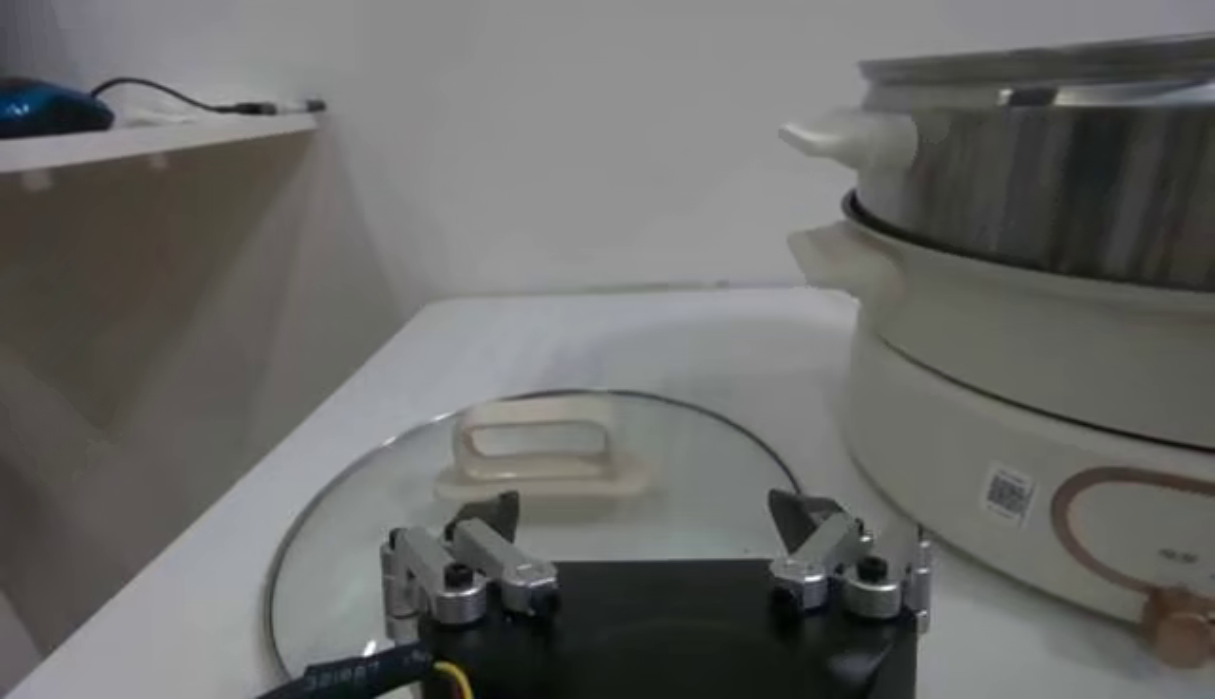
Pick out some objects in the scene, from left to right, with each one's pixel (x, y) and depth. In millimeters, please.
1. blue computer mouse: [29, 107]; 419 mm
2. white wall shelf: [35, 158]; 376 mm
3. glass pot lid: [598, 475]; 323 mm
4. white electric cooker: [1026, 240]; 225 mm
5. stainless steel steamer pot: [1094, 160]; 201 mm

